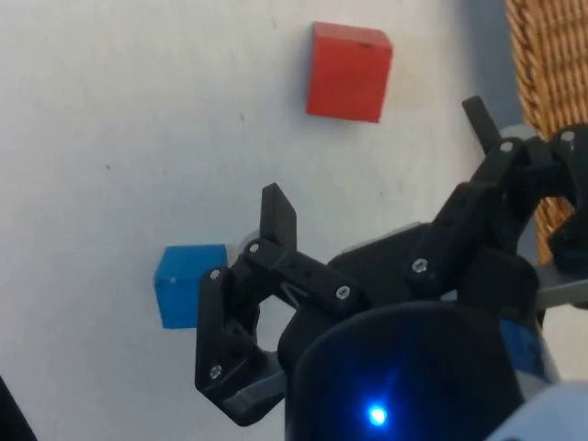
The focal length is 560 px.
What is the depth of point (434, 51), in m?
0.392
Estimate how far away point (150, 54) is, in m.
0.396
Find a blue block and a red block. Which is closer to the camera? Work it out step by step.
Blue block: pixel (185, 264), depth ≈ 44.5 cm
Red block: pixel (352, 57), depth ≈ 34.6 cm
Depths: 34.6 < 44.5
Closer: red block
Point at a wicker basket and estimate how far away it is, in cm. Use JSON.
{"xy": [548, 28], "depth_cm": 37.1}
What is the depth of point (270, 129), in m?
0.421
